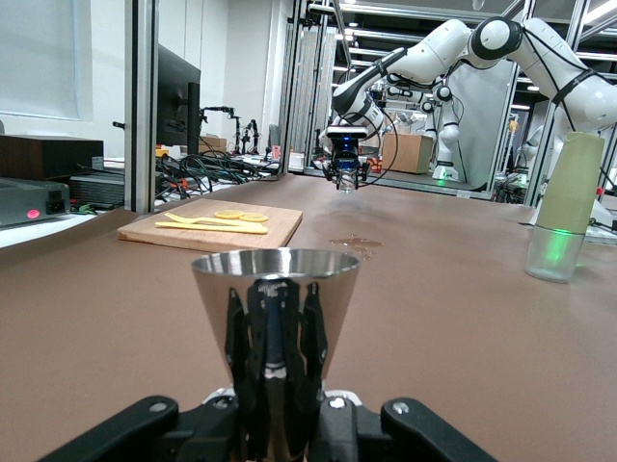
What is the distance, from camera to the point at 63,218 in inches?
25.16

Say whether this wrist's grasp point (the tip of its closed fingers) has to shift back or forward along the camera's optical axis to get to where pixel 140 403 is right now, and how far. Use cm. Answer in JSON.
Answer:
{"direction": "back", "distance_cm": 4.9}

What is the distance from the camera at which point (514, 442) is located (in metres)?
0.239

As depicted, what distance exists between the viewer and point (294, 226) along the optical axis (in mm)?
712

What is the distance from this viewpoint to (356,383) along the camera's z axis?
28.1cm

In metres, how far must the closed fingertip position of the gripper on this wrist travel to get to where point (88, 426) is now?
0.136

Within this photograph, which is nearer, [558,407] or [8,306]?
[558,407]

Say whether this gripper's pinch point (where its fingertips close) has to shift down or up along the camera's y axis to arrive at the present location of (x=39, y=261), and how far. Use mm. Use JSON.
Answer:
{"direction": "up", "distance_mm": 32}

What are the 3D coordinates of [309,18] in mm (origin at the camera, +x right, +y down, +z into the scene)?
(-10, -1040, 1777)

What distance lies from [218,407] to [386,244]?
2.012 ft

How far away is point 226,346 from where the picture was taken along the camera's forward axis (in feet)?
0.329

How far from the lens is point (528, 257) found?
2.073 feet

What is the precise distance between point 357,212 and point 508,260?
1.372 feet

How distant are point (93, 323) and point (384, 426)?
29.4 cm

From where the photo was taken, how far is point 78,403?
228 millimetres

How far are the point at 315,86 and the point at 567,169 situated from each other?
2.027m

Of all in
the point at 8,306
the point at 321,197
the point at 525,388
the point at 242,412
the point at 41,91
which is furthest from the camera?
the point at 41,91

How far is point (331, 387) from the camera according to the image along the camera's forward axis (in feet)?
0.430

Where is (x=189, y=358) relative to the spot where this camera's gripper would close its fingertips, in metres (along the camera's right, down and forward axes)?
(-0.084, 0.033, 0.123)

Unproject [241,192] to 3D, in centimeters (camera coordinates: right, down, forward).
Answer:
(-21.1, -12.7, 111.7)

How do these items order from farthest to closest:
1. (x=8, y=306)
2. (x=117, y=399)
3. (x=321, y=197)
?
1. (x=321, y=197)
2. (x=8, y=306)
3. (x=117, y=399)

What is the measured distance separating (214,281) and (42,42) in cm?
330.2

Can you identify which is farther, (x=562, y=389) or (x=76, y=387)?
(x=562, y=389)

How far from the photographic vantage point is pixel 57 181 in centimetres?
67.4

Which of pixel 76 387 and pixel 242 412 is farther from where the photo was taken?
pixel 76 387

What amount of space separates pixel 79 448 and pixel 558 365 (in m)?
0.384

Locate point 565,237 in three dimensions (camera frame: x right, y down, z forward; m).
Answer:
(0.394, 0.003, 0.576)
